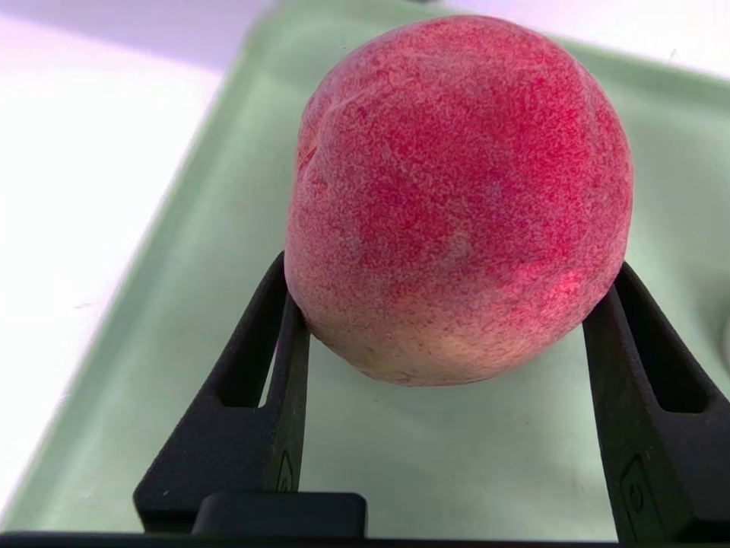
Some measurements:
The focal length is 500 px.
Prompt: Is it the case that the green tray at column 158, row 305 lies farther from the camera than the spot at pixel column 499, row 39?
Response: Yes.

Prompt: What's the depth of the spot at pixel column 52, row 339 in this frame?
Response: Around 0.187 m.

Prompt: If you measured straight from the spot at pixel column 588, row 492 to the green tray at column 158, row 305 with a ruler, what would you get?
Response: Around 0.157 m.

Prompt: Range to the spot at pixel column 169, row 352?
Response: Around 0.177 m.

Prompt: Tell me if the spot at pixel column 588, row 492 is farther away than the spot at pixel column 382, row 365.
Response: Yes.

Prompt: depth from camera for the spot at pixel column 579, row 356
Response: Around 0.156 m.

